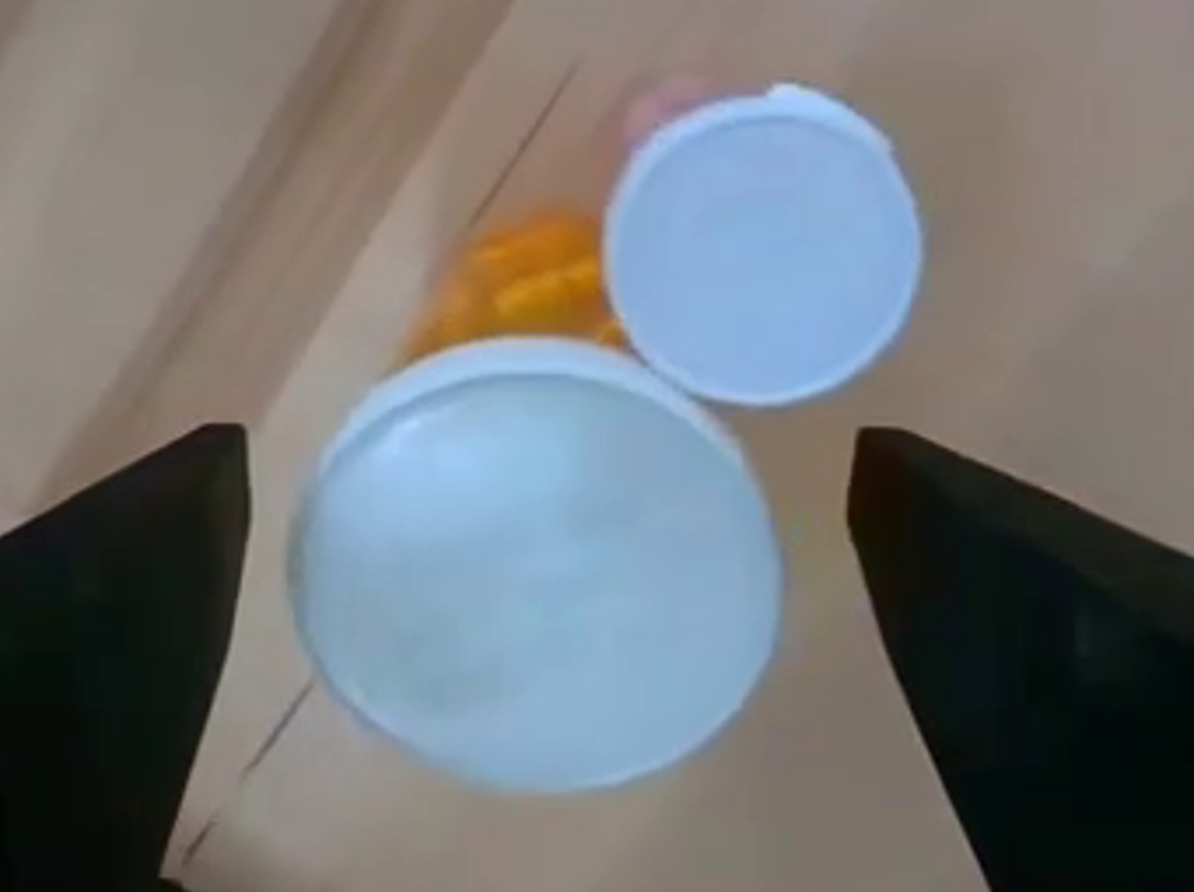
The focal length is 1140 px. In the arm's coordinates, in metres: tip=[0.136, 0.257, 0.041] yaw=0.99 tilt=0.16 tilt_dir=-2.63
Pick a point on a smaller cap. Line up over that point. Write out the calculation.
Smaller cap: pixel (761, 243)
Spot straight below the gripper: (597, 314)
Gap right in the image ~ 0.018 m
Gap up in the image ~ 0.022 m
Image right, in the arm's axes = (cos(yaw), sin(yaw)) = (cos(0.99), sin(0.99)) = (0.549, 0.836)
Image up, in the arm's axes = (-sin(yaw), cos(yaw)) = (-0.836, 0.549)
Move = gap right * image right + gap up * image up = 0.018 * (0.549, 0.836) + 0.022 * (-0.836, 0.549) = (-0.009, 0.027) m
Target = tip + move = (0.136, 0.257) + (-0.009, 0.027) = (0.127, 0.284) m
Distance to move = sqrt((-0.009)**2 + 0.027**2) = 0.028 m
Lined up before moving (within 0.02 m)? 0.028 >= 0.02, so no
